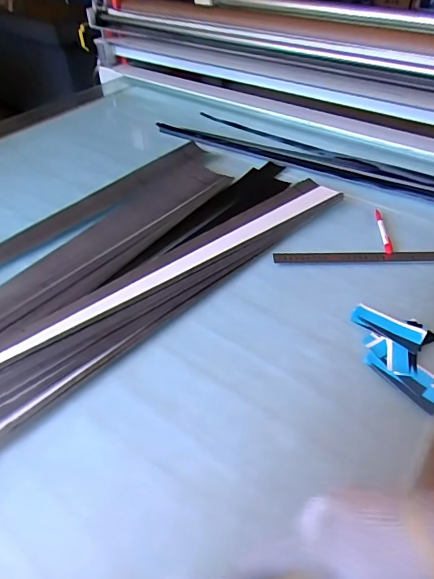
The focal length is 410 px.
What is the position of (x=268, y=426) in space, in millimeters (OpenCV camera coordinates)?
(63, 167, 503)

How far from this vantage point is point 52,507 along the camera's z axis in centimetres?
44.8

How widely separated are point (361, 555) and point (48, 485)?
348mm

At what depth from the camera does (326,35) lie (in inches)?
41.50

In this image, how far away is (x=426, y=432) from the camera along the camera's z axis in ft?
1.59

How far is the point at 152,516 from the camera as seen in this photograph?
0.44 meters

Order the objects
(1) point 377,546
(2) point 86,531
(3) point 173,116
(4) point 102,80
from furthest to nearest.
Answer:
(4) point 102,80 > (3) point 173,116 > (2) point 86,531 > (1) point 377,546

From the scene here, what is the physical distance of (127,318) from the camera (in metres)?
0.61

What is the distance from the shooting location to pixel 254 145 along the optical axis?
1.06 m

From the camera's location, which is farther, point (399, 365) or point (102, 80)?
point (102, 80)

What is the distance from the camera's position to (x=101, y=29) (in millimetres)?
1559

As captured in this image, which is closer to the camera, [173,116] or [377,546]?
[377,546]

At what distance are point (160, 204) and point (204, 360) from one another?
0.41 metres

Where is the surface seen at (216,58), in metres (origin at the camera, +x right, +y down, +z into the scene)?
(-0.002, -0.700, 1.248)

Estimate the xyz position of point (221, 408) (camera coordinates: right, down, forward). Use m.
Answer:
(0.006, 0.150, 0.520)

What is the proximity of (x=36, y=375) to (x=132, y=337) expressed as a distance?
5.24 inches

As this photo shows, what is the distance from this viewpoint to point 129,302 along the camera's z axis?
0.63 meters

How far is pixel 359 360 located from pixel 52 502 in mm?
413

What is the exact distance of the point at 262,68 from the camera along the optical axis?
117.3cm

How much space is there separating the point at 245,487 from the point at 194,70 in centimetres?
133.7

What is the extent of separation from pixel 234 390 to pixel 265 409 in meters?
0.05

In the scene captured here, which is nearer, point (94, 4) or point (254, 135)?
point (254, 135)

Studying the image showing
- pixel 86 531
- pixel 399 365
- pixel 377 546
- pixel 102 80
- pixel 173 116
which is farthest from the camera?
pixel 102 80
